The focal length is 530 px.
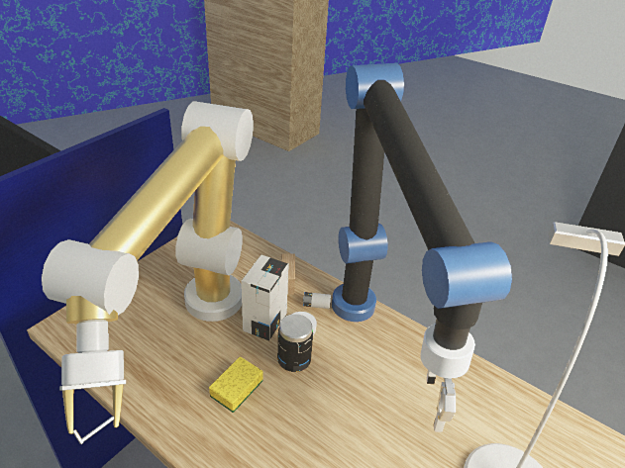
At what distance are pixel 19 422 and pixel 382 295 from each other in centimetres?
164.9

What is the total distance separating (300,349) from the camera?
1038 millimetres

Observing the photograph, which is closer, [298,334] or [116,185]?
[298,334]

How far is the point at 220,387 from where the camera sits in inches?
39.65

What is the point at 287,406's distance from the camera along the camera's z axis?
1.022 meters

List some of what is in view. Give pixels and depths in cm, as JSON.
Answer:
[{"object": "sponge", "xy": [236, 384], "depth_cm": 101.5}, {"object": "jar", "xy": [294, 342], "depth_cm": 102.9}, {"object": "box", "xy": [264, 297], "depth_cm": 106.8}, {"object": "battery", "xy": [316, 300], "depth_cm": 121.0}]

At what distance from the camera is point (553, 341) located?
8.059ft

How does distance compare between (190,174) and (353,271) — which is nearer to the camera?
(190,174)

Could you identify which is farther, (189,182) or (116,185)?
(116,185)

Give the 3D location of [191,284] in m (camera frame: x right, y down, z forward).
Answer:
(-0.279, 0.116, 1.216)

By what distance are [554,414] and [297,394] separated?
490 mm

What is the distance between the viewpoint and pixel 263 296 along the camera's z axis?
3.501 ft

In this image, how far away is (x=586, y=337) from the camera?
2488 millimetres

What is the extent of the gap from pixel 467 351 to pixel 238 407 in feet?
1.538

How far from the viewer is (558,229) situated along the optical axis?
77.7 cm

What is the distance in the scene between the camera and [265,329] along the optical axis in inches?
44.34

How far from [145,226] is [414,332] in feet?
2.089

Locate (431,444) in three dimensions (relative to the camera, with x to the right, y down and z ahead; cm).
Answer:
(21.4, 38.1, 98.1)
